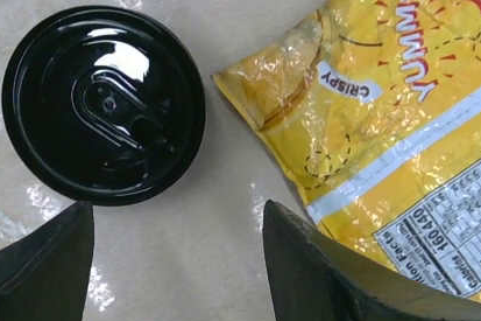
(1) Ignoring the half of the frame that the black lid is in, which half remains to look at, right or left?
Solution: Right
(2) If an object sitting exactly at the photo's centre swapped places with the black lid, which way would the black lid move, right or left?
Solution: Right
